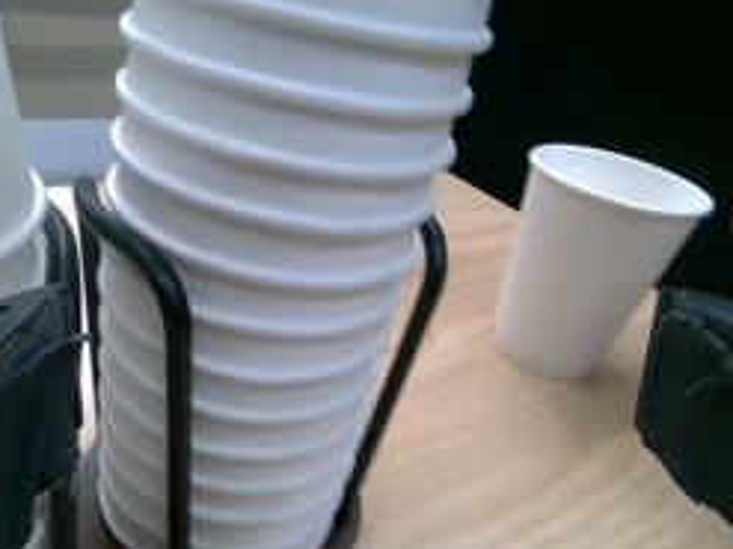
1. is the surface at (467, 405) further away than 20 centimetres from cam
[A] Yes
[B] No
A
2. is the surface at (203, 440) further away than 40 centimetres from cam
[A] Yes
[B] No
B
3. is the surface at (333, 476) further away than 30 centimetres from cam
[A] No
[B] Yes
A
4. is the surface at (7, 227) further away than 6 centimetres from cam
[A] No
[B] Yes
B
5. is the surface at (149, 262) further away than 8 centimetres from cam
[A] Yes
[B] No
A
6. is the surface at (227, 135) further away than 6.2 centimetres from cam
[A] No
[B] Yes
B
